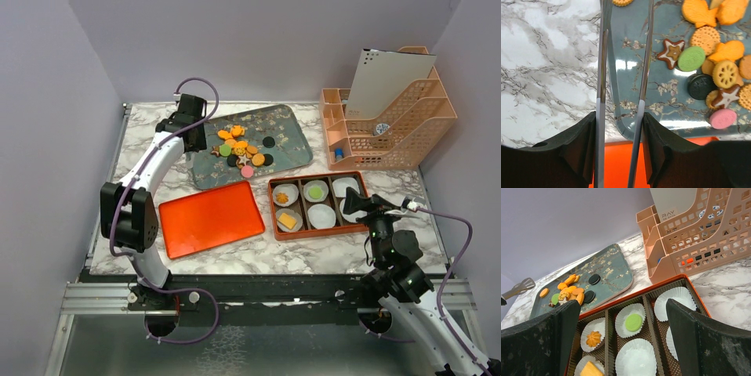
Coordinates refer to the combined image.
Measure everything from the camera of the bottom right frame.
Prompt: Would moving the gripper 30 centimeters in its pointing direction leave it still before the compartment box at column 688, row 282?
Response: no

Prompt: left/right distance from the fingertips to the compartment box at column 688, row 282
Response: right: 13.6 centimeters

